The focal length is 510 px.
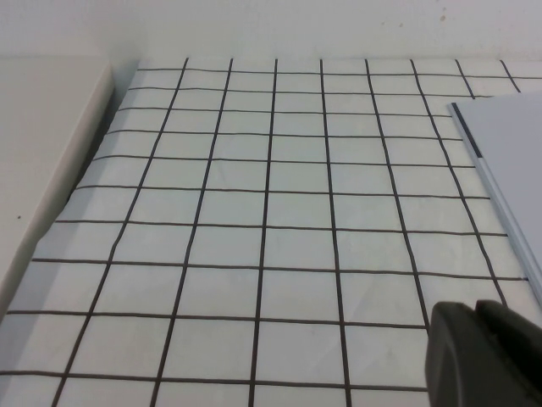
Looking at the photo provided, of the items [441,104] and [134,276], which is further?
[441,104]

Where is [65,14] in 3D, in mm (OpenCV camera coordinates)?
(-218, -211, 556)

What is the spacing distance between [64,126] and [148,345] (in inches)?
10.52

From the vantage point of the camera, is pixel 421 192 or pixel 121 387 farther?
pixel 421 192

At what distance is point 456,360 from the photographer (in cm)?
8.6

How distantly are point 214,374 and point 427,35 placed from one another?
17.61 inches

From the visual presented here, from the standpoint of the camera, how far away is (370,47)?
574mm

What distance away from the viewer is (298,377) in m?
0.278

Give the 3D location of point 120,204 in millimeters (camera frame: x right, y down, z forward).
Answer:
(-112, -4, 390)

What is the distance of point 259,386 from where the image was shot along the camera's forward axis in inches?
10.83

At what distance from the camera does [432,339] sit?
11.1cm

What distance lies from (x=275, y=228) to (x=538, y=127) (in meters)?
0.270

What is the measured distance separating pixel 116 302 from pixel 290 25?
37.1 cm

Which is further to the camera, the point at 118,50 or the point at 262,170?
the point at 118,50

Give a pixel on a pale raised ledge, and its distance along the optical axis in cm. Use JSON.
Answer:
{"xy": [42, 153], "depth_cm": 44.4}

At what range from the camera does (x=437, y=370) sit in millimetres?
105

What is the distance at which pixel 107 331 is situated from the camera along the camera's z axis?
0.993ft

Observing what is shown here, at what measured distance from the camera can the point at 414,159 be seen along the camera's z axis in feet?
1.412
